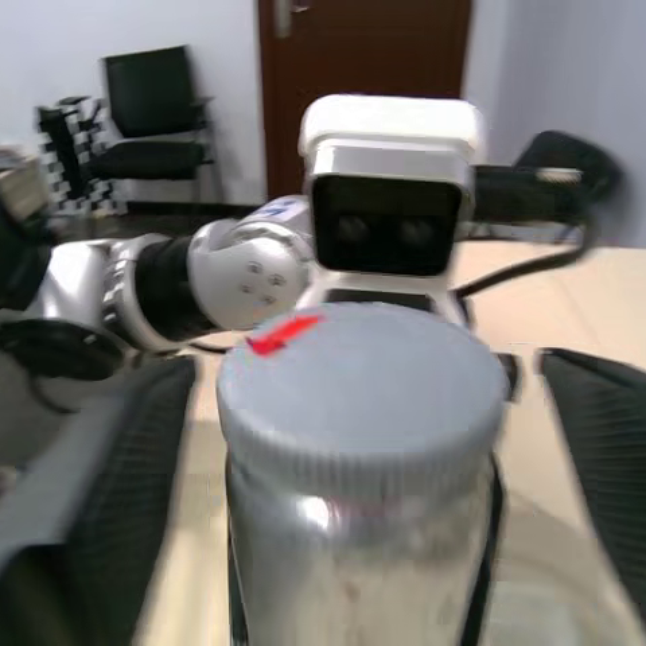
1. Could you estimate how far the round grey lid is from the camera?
75 millimeters
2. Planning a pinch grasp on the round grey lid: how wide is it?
43 millimeters
